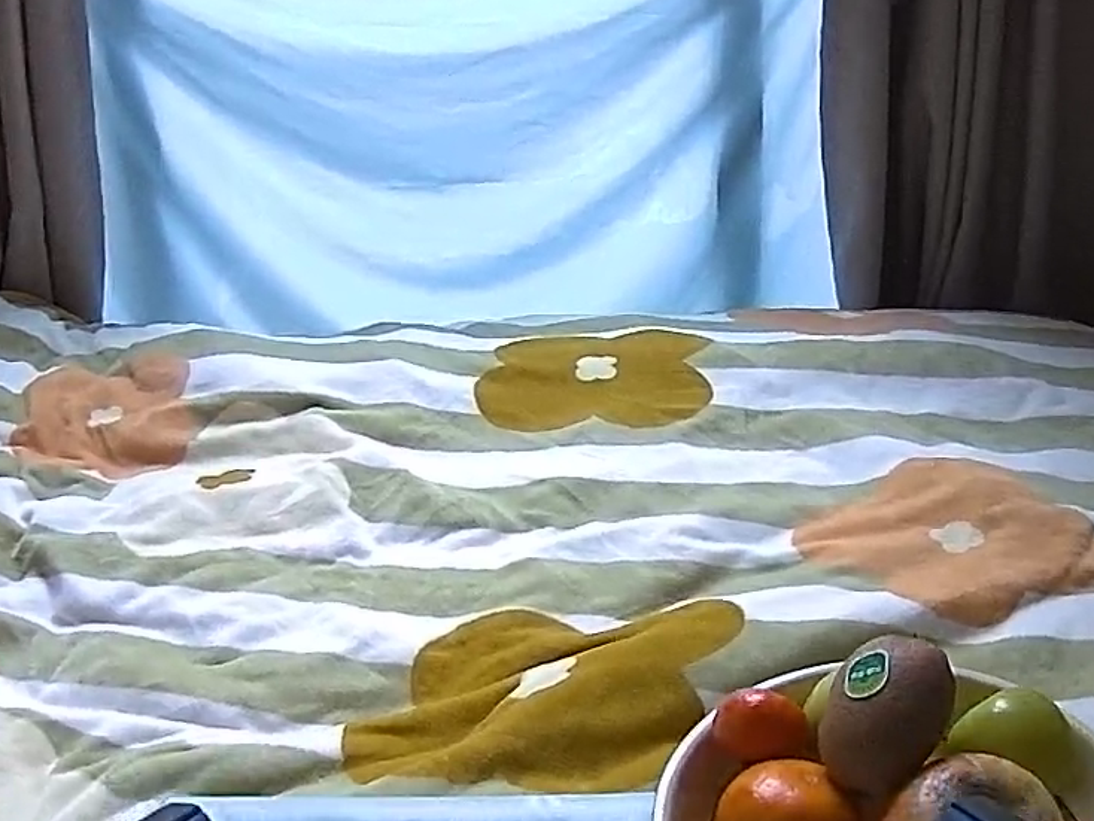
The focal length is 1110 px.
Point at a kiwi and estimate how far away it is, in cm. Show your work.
Location: (893, 695)
Edges: (852, 793), (914, 638)
Size in the image = sqrt((914 - 852)^2 + (793 - 638)^2) = 167 px
Actual size ≈ 6.1 cm
Distance = focal length * actual size / size in the image = 1110 * 6.1 / 167 = 40.5 cm
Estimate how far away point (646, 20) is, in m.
1.47
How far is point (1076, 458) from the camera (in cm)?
107.3
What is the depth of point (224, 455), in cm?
114.2
